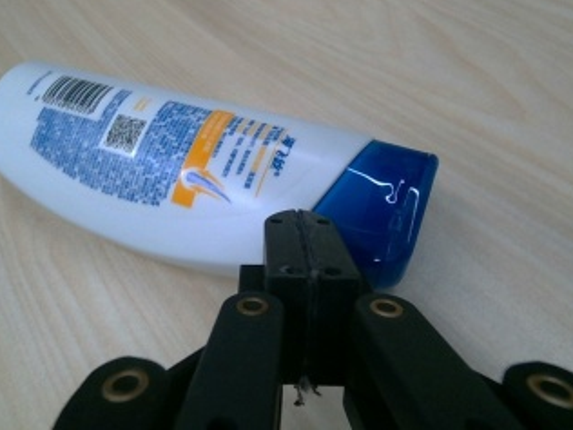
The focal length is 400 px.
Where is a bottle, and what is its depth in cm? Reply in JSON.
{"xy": [165, 167], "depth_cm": 12.6}
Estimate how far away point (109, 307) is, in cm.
14.4
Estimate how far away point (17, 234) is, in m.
0.166
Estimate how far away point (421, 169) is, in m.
0.103
